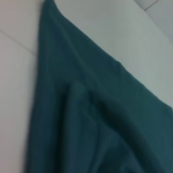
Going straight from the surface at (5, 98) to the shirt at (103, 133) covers 0.141 m.
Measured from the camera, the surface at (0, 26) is 0.318 m away.
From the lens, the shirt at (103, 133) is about 0.355 m away.
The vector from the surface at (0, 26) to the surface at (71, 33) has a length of 0.142 m.
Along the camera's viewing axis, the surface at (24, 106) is 0.281 m out.
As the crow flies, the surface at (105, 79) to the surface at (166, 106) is 0.221 m.
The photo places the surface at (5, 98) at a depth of 0.268 m.
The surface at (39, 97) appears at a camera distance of 0.300 m.
